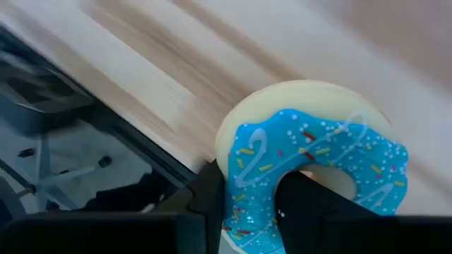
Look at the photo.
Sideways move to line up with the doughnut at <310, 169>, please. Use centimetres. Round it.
right: 2
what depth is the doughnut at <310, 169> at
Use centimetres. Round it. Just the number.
9
